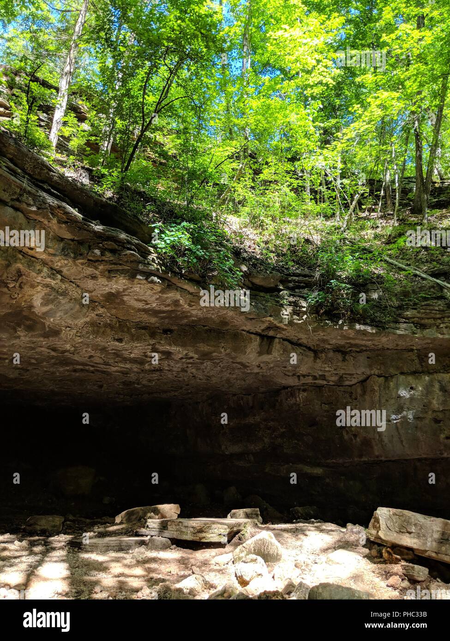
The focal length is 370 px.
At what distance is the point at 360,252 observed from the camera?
8.96 metres

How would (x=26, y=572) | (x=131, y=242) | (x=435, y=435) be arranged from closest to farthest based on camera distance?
(x=26, y=572) < (x=131, y=242) < (x=435, y=435)

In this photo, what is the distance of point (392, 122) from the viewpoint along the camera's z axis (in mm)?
11328

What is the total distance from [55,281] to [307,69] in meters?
9.52

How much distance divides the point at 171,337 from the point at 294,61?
815 centimetres

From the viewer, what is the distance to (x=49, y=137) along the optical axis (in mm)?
9328

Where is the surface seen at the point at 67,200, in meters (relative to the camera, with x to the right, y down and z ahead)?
(-2.29, -1.75, 5.33)

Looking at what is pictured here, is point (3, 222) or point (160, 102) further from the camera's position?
point (160, 102)

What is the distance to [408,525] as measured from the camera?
5.21m

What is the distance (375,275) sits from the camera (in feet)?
26.6

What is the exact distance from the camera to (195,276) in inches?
249

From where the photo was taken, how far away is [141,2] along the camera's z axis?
9.12 m

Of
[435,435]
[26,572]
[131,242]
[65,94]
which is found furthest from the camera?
[65,94]

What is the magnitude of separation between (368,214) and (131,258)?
9.49 metres

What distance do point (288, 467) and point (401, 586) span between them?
5.25 m

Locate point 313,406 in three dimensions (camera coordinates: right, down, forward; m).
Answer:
(2.18, 2.10, 9.02)

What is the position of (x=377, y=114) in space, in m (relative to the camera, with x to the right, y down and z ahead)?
(3.57, -4.83, 8.58)

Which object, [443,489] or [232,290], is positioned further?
[443,489]

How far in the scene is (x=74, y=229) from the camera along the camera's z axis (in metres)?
5.23

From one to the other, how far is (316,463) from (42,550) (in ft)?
20.6

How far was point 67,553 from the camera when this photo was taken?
532 centimetres

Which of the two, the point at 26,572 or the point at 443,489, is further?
the point at 443,489
